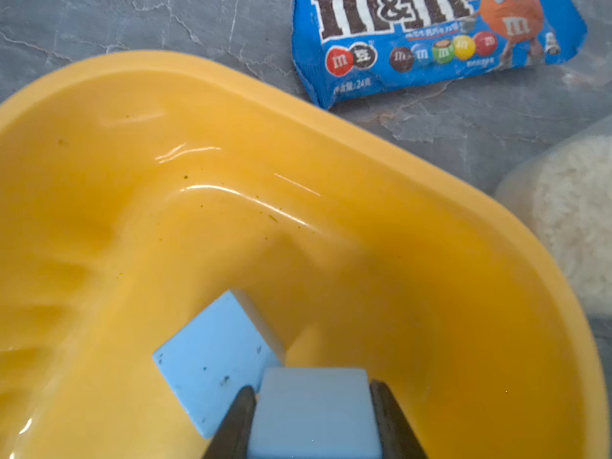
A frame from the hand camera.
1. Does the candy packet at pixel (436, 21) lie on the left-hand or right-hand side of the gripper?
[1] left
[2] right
2
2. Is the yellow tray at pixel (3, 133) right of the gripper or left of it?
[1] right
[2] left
2
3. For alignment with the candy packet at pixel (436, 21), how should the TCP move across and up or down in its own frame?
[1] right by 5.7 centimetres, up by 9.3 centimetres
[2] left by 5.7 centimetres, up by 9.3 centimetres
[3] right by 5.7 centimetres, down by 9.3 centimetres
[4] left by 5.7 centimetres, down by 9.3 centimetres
1
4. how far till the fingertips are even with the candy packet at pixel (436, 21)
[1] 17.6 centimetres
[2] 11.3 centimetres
2
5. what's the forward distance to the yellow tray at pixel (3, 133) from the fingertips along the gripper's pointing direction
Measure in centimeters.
1.7 centimetres
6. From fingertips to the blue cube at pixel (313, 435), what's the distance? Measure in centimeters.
1.9 centimetres
